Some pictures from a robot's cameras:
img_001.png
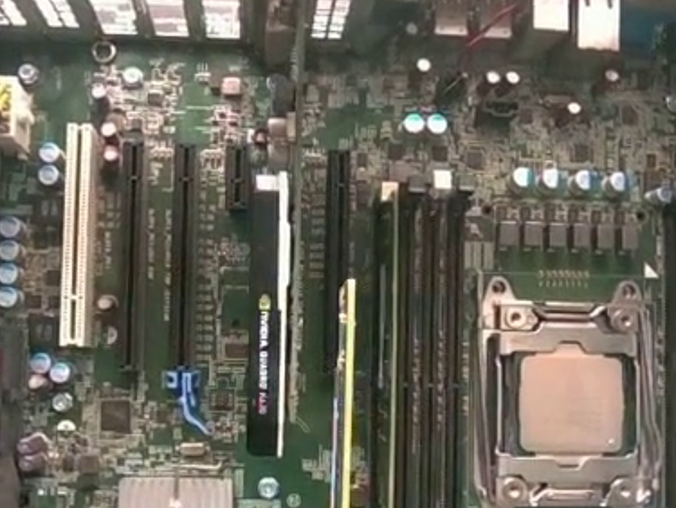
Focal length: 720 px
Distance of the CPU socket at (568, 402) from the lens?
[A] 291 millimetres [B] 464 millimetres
[A] 291 millimetres
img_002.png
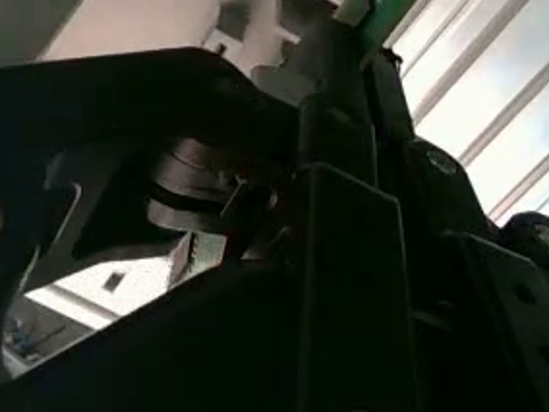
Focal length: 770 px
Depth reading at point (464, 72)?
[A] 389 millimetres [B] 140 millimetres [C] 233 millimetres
[A] 389 millimetres
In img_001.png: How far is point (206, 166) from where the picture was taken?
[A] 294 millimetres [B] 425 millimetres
[A] 294 millimetres
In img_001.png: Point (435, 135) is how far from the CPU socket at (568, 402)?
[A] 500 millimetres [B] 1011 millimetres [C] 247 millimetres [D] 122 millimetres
[D] 122 millimetres
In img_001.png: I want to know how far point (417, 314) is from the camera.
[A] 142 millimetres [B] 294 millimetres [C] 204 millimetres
[B] 294 millimetres
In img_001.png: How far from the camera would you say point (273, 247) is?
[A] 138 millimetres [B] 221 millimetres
[B] 221 millimetres
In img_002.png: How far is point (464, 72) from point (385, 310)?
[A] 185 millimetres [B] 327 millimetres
[B] 327 millimetres
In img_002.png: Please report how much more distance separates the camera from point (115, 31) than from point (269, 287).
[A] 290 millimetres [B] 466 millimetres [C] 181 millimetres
[A] 290 millimetres
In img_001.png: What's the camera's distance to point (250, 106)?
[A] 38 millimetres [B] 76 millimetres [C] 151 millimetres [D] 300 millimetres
[D] 300 millimetres
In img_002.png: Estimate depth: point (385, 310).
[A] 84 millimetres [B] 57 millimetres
[A] 84 millimetres
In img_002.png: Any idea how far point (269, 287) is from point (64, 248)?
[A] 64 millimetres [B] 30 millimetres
[B] 30 millimetres
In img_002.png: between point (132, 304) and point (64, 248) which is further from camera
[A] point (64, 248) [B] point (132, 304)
[B] point (132, 304)
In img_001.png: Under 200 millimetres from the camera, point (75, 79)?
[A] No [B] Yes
[A] No
